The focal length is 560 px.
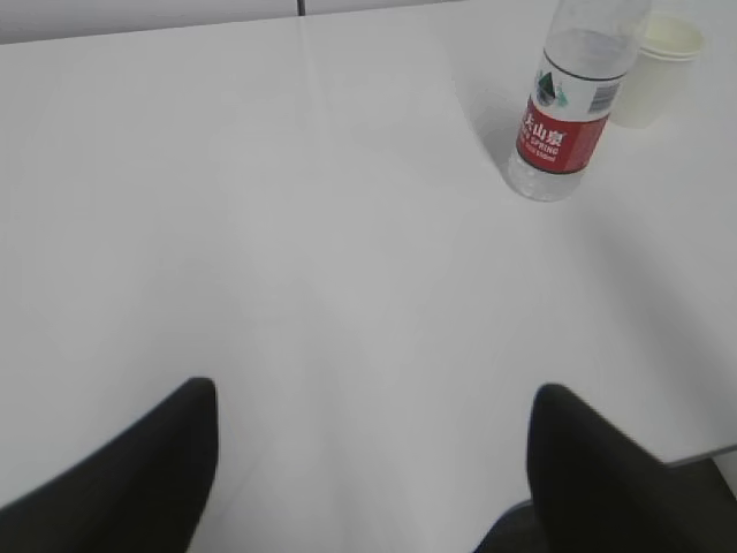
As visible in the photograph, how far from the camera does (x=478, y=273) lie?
0.429m

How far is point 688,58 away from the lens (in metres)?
0.481

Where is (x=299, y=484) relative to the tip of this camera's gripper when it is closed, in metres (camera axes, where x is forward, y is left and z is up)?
(0.206, 0.042, -0.098)

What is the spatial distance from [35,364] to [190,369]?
0.326 feet

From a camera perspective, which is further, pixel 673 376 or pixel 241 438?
pixel 673 376

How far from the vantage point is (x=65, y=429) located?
34.3 centimetres

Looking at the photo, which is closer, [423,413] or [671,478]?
[671,478]

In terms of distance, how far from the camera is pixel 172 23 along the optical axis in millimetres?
661

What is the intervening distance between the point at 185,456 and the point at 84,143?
0.486 metres

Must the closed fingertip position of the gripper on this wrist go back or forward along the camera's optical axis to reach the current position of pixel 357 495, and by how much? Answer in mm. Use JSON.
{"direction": "forward", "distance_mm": 202}

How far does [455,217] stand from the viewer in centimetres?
46.6

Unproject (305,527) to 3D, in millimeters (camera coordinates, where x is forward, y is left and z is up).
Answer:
(312, 34, -147)

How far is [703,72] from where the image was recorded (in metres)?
0.618

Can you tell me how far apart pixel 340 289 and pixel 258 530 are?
168mm

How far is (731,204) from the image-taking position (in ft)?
1.595

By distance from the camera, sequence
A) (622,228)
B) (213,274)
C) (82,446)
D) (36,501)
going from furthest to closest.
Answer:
(622,228) → (213,274) → (82,446) → (36,501)

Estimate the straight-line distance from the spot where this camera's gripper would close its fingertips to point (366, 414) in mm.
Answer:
243

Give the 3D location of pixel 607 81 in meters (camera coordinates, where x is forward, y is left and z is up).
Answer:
(0.383, -0.160, 0.118)

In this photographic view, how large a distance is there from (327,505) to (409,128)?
0.347m

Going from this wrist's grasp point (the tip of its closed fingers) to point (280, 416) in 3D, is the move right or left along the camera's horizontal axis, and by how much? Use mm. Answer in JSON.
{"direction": "left", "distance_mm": 57}

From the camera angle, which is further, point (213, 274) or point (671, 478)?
point (213, 274)

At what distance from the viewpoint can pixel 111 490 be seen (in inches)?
3.04

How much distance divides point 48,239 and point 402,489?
1.056ft

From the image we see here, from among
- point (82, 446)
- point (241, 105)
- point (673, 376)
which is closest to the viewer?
point (82, 446)

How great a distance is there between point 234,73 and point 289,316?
31.2 centimetres

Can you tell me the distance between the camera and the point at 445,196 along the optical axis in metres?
0.481

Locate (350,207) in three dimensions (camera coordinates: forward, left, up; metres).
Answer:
(0.470, 0.015, 0.041)
